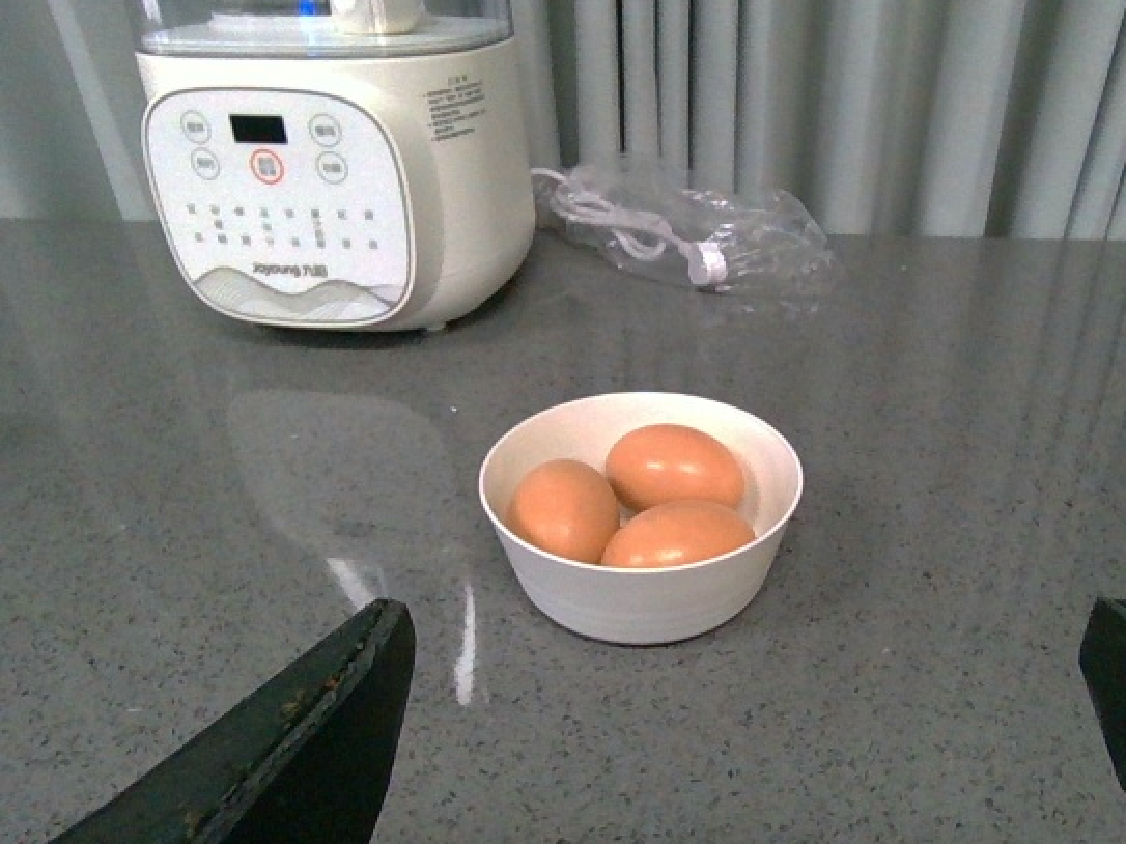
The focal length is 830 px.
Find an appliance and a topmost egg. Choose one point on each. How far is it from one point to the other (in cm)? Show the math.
Appliance: at (334, 125), depth ≈ 42.6 cm
Topmost egg: at (660, 463), depth ≈ 32.8 cm
Gap in the image plane ≈ 24.2 cm
Depth gap = 42.6 − 32.8 = 9.8 cm
Total distance = √(gap in the image plane² + depth gap²) = √(24.2² + 9.8²) = 26.1 cm
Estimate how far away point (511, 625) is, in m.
0.303
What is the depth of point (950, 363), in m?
0.495
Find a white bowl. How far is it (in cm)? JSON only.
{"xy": [685, 602], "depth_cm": 27.4}
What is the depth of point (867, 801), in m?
0.240
